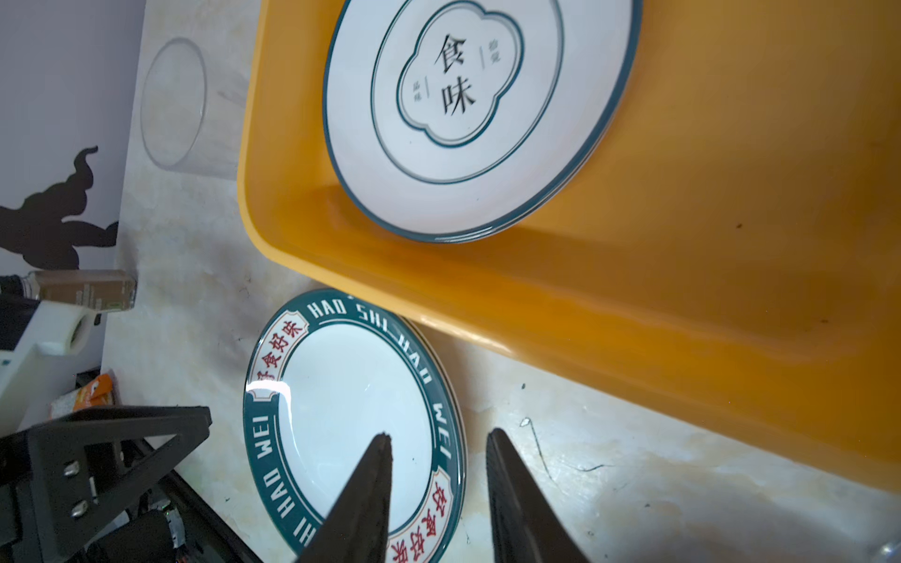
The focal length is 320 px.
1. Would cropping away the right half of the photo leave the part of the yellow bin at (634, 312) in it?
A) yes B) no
B
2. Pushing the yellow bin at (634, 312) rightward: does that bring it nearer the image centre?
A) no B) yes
A
